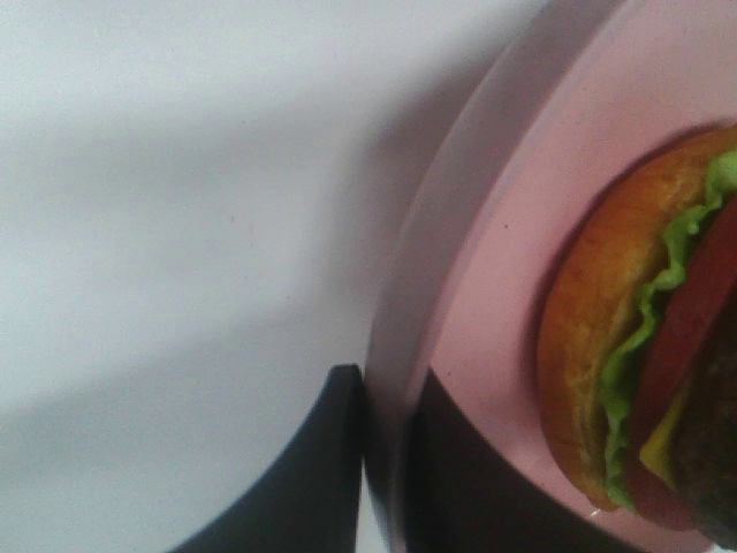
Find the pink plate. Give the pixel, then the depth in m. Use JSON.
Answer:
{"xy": [507, 229], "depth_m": 0.116}

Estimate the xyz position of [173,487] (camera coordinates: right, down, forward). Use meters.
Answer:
(-0.057, 0.068, 0.169)

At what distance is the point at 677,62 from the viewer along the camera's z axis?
0.115 m

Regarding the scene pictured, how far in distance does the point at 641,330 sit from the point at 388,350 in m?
0.058

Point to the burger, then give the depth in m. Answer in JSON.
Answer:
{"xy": [599, 346], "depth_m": 0.119}

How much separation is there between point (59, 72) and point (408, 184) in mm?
93

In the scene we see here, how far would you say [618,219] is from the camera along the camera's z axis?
0.402 ft

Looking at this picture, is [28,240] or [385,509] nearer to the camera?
[385,509]

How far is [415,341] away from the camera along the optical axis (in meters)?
0.081

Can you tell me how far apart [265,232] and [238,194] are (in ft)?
0.042

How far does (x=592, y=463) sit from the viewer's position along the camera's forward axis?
12.4cm

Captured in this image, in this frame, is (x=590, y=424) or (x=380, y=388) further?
(x=590, y=424)

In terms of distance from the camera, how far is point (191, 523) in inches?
6.92

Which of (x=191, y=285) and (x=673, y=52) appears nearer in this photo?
(x=673, y=52)

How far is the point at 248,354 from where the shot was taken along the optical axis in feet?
0.545

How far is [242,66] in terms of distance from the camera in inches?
5.59

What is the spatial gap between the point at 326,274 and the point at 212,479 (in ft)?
0.232

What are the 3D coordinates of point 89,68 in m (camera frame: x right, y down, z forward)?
(-0.062, -0.041, 0.129)

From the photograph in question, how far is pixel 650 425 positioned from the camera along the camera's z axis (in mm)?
113
